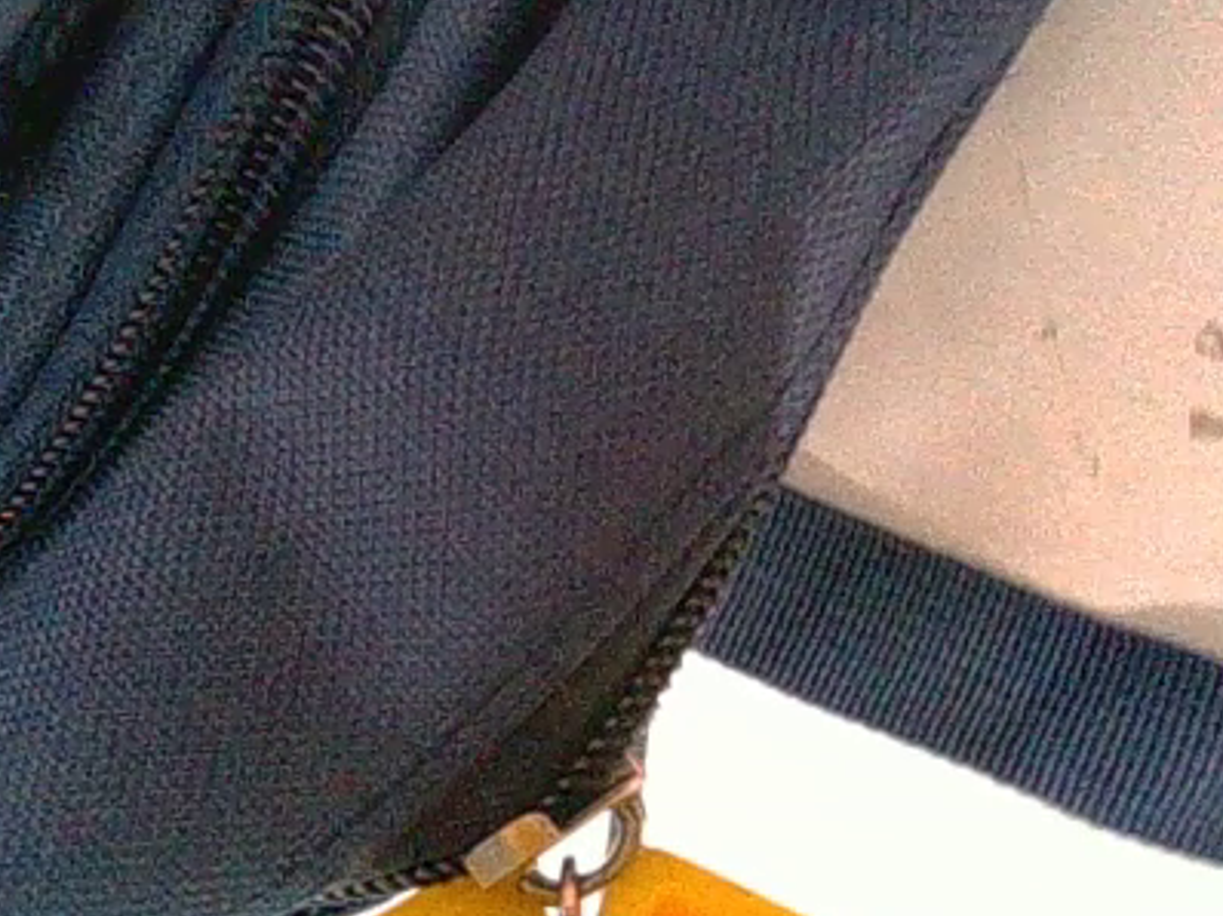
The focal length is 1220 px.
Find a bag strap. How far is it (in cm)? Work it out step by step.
Pixel: (1104, 711)
Edges: (1106, 826), (1160, 643)
Size in the image = sqrt((1160 - 1106)**2 + (826 - 643)**2) = 191 px
Actual size ~ 2.3 cm
Depth = focal length * actual size / size in the image = 1220 * 2.3 / 191 = 14.7 cm
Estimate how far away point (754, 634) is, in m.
0.151
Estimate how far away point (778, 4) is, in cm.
11.6
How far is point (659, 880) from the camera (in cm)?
8.4
